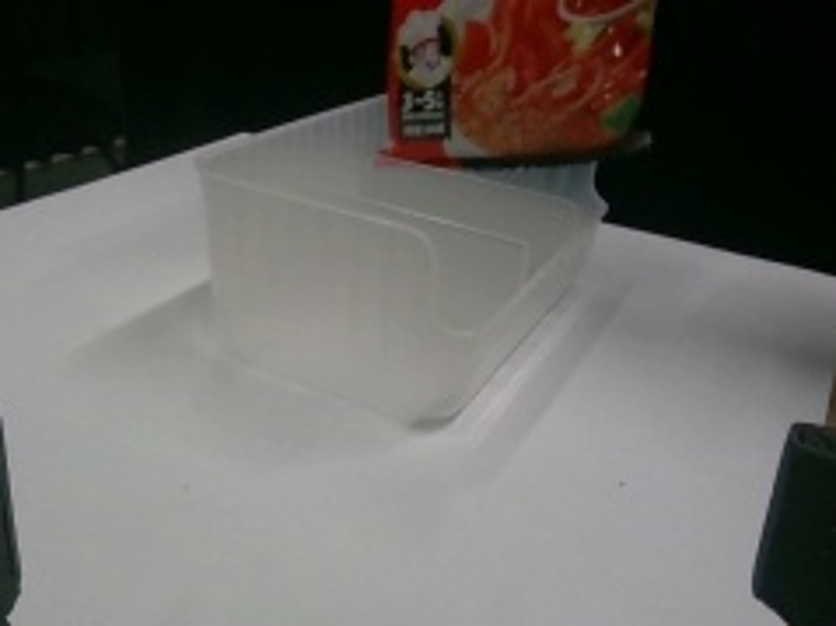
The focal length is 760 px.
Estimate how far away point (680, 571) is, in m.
0.272
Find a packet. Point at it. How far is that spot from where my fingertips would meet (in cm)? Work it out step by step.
Where the fingertips would meet: at (379, 470), depth ≈ 11.4 cm
Packet: at (519, 75), depth ≈ 41.2 cm
Forward = object depth − fingertip depth = 41.2 − 11.4 = 29.8 cm
Right of the fingertips ≈ 10.2 cm
Down from the fingertips ≈ -19.6 cm
Distance = √(forward² + right² + down²) = √(29.8² + 10.2² + (-19.6)²) = 37.1 cm
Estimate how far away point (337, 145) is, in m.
0.428
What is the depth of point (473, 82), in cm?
42.3
